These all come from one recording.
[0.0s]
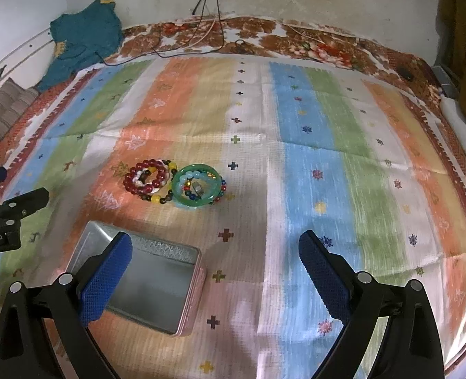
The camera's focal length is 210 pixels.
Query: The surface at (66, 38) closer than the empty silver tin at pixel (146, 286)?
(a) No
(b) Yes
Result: a
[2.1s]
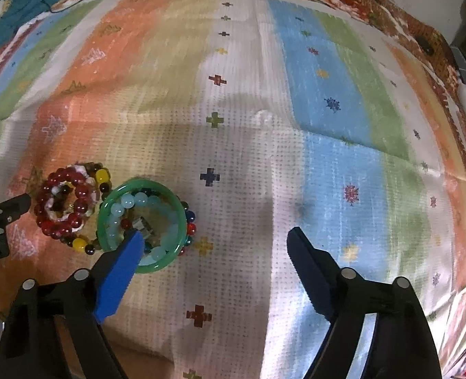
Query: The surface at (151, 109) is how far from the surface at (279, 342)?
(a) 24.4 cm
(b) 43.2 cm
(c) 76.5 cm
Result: a
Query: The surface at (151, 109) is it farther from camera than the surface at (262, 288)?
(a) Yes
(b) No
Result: a
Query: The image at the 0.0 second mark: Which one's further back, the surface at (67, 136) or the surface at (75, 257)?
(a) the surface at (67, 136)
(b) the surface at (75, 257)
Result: a
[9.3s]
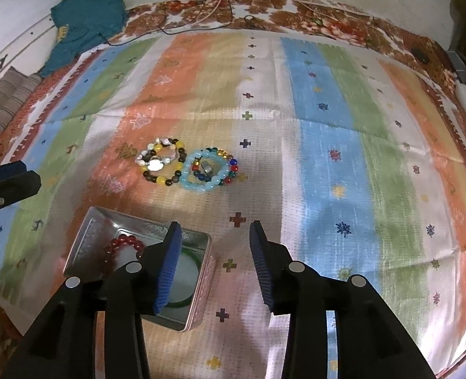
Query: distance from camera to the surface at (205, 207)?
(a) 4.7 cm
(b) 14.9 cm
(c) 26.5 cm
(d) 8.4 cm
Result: c
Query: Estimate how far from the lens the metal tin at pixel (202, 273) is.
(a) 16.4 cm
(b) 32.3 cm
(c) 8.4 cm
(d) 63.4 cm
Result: a
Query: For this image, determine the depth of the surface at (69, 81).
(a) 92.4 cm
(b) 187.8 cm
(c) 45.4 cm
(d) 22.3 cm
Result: c
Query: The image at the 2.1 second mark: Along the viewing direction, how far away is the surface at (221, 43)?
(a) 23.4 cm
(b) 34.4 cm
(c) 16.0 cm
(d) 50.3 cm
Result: a
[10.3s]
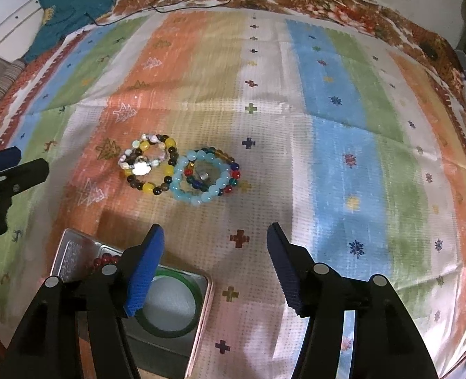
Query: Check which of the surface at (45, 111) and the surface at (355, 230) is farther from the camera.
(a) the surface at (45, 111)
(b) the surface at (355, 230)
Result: a
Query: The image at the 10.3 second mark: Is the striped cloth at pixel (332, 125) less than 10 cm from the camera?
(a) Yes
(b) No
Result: b
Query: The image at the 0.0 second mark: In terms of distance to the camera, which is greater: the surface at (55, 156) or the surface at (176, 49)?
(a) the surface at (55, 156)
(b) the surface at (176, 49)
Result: b
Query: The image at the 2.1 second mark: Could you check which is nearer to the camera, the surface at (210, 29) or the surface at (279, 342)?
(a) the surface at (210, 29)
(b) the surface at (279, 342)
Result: b
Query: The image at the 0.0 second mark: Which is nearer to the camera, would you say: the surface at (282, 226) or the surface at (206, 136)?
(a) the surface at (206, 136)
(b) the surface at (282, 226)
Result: b
